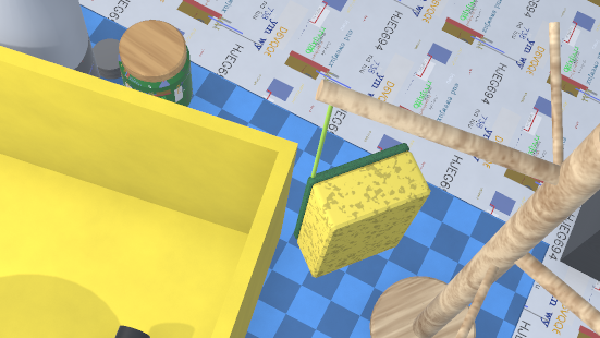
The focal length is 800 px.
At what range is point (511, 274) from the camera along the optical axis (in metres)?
0.84

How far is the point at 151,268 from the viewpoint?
811 mm

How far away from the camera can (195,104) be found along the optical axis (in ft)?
2.93

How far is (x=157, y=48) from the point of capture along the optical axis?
0.81 m

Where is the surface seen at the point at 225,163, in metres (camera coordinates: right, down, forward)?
(-0.063, -0.005, 0.688)

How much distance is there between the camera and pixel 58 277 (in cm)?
80.0

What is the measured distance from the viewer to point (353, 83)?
1895 mm

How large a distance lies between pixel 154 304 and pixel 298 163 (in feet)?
0.71

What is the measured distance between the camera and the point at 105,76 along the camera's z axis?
2.935 feet

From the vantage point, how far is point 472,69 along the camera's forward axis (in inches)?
76.44

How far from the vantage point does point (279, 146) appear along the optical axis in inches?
25.13

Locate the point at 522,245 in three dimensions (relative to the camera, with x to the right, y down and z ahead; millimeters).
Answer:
(148, 51, 523)

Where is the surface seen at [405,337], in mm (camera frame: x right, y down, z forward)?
(106, 169, 793)
